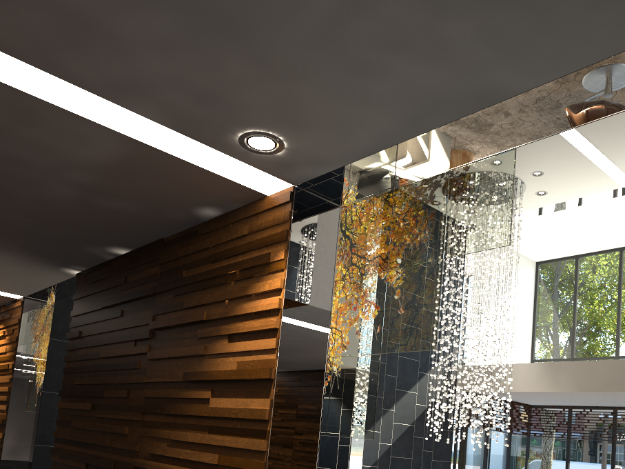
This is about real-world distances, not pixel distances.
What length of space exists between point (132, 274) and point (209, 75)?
227 centimetres

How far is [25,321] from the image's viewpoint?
6035 mm

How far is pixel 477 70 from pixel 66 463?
3891mm

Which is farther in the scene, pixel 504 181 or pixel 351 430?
pixel 351 430

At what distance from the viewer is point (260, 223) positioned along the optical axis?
3.05m

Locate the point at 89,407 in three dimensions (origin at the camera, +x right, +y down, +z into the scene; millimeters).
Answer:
(-1608, 1214, 4102)

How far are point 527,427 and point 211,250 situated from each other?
10.6 meters

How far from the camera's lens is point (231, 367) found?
2902mm

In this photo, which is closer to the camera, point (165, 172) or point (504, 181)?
point (165, 172)

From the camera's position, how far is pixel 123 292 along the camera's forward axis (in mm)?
4169

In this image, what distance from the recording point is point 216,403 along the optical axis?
2909mm

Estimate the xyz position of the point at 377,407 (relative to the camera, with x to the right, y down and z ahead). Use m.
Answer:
(1.05, 2.72, 9.17)

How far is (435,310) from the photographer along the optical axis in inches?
143

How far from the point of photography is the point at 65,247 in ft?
14.1

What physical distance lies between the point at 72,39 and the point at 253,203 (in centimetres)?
127

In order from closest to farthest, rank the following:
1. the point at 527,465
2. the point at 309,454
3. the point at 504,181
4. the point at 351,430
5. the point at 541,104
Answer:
the point at 541,104
the point at 309,454
the point at 504,181
the point at 351,430
the point at 527,465

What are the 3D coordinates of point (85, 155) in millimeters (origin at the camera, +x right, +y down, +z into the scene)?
(-1035, -345, 2860)

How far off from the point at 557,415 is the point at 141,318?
10411mm

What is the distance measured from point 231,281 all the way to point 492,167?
1.68m

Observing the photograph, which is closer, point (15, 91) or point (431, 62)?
point (431, 62)

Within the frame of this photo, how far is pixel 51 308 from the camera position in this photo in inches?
246

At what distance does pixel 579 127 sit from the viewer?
27.0 ft

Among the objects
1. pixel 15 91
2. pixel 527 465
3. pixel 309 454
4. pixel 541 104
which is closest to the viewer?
pixel 541 104
